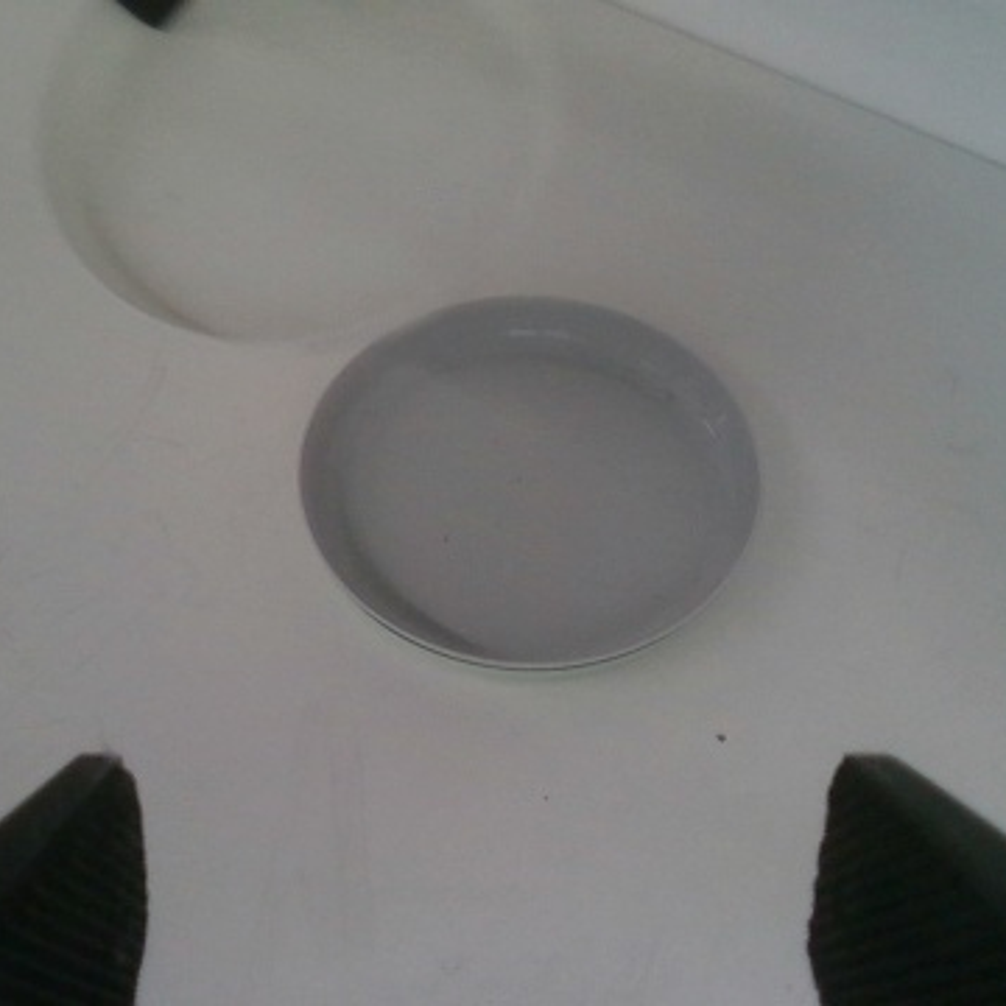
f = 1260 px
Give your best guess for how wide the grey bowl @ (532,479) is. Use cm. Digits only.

19

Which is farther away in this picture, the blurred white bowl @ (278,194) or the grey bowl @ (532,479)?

blurred white bowl

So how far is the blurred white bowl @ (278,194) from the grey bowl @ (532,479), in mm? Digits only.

207

